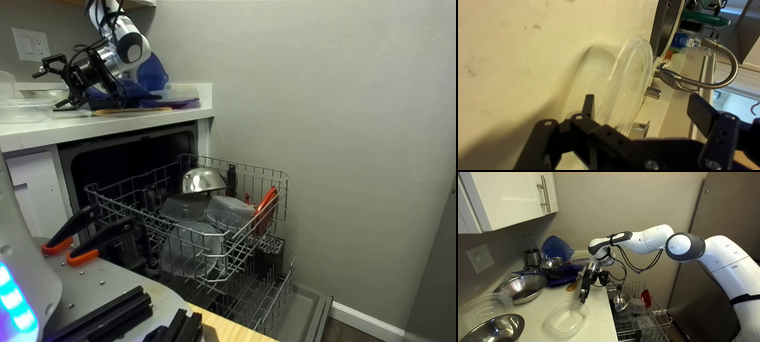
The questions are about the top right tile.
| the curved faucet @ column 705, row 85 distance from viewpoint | 31 inches. |
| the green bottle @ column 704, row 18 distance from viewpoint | 43 inches. |
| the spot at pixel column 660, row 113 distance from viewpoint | 30 inches. |
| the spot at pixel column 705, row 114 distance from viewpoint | 5 inches. |
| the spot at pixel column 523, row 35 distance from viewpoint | 5 inches. |
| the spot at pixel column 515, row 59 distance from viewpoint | 5 inches. |
